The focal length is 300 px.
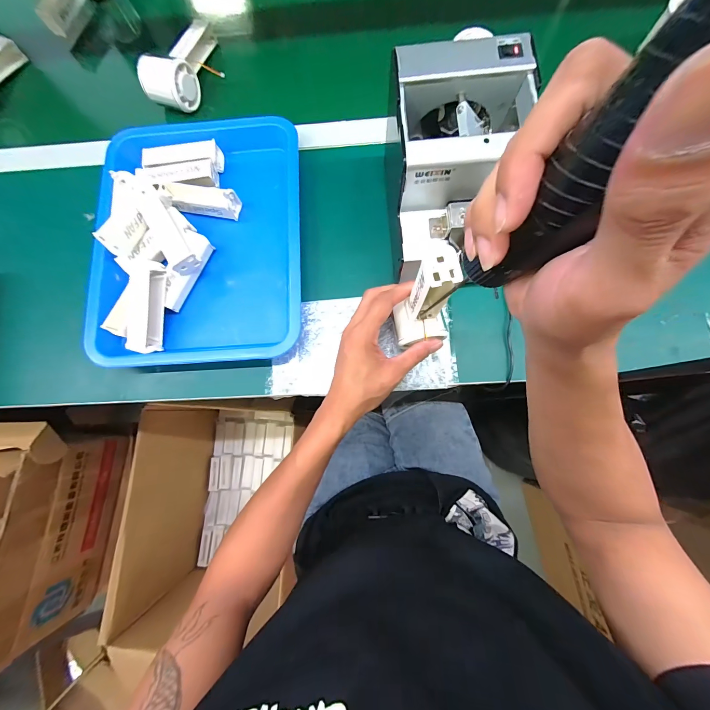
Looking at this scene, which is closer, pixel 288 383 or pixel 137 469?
pixel 288 383

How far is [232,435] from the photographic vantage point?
1.016m

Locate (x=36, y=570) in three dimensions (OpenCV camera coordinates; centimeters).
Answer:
(-59.9, 40.5, 56.6)

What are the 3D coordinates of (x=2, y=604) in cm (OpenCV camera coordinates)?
(-60.5, 42.9, 51.7)

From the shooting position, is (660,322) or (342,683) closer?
(342,683)

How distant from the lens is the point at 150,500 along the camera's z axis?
28.66 inches

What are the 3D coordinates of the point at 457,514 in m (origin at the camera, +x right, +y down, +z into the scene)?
(0.149, 0.232, 0.437)

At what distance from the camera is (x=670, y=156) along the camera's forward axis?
6.8 cm

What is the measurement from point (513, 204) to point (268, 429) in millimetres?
1013

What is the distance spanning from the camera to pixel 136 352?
36.7cm

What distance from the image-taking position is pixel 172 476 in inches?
31.66

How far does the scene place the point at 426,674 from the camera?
0.668 ft

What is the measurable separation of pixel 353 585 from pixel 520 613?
0.474 ft

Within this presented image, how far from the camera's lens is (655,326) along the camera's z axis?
36.3 centimetres

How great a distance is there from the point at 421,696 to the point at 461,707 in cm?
2.4

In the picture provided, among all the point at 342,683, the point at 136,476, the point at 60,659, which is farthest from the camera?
the point at 60,659

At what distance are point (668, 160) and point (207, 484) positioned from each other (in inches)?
44.98

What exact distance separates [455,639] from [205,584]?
0.252 meters

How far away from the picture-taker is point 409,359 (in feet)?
1.054

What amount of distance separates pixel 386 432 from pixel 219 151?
1.657 feet

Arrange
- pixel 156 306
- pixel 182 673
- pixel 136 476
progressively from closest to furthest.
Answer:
pixel 182 673
pixel 156 306
pixel 136 476

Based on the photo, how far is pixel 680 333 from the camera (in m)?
0.364

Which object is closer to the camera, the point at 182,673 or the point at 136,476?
the point at 182,673
